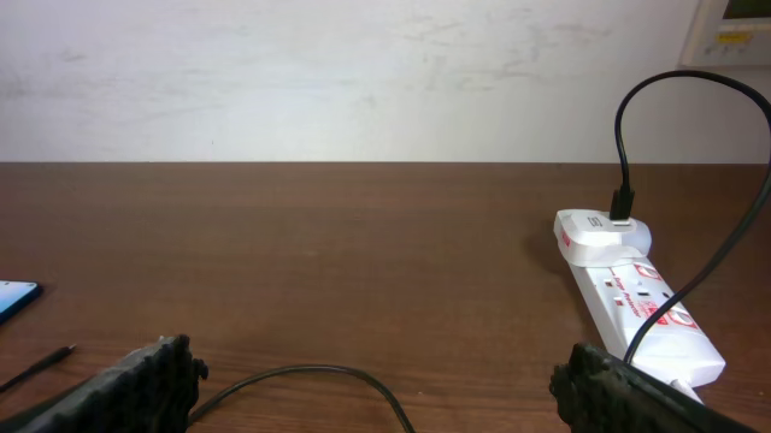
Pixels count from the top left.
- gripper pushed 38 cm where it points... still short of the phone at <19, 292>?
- Nope
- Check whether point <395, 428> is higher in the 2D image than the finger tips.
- Nope
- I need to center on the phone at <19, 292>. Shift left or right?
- Left
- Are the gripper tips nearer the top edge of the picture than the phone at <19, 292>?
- Nope
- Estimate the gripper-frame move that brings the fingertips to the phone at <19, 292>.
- Left: 34.7 cm, then down: 15.0 cm, then forward: 23.1 cm
